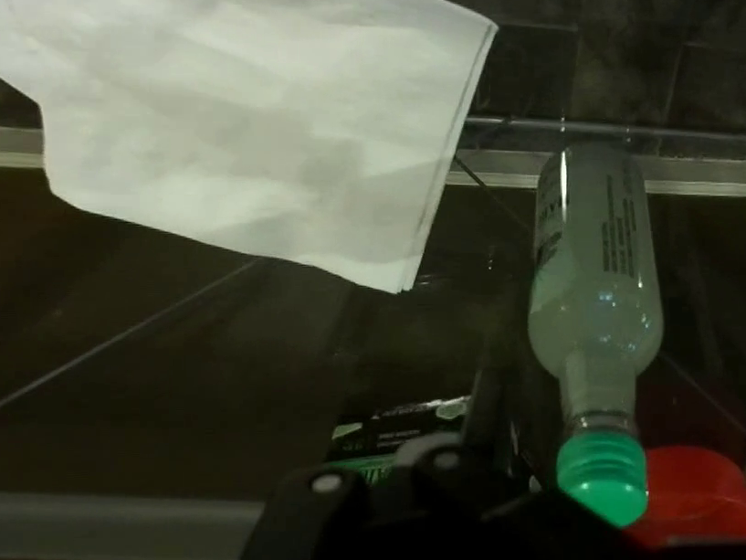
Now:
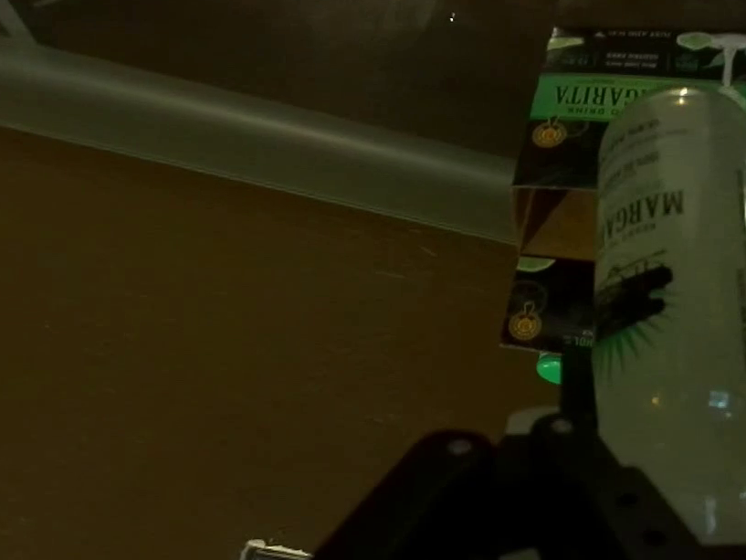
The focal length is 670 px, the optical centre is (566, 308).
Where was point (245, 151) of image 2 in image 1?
[120, 534]
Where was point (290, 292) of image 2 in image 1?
out of view
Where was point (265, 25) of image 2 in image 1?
[117, 439]
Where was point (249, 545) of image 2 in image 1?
out of view
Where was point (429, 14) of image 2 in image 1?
[248, 412]
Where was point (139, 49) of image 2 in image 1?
[15, 471]
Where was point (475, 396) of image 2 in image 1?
out of view
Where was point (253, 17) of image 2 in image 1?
[106, 435]
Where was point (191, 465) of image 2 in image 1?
out of view
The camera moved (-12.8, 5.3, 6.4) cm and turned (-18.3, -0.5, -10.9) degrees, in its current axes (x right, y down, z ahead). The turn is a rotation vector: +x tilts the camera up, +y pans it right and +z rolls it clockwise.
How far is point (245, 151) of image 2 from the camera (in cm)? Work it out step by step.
Same point in image 1: (120, 534)
Lens distortion: small
Without the rotation = (120, 534) rotated by (18.3, 0.5, 10.9) degrees = (130, 230)
Parallax in x = 130 - 245 = -115 px
Pixels from centre = 130 - 566 = -436 px
Depth = (focal length * move right - pixels from centre * move ahead) / parallax = (670 * (-12.8) - (-436) * 6.4) / (-115) = (-8576 - (-2790.4)) / (-115) = -5785.6 / (-115) = 50.3 cm
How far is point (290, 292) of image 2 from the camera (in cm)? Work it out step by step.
Same point in image 1: out of view, so can't triangulate
Depth by eye: about 52.5 cm
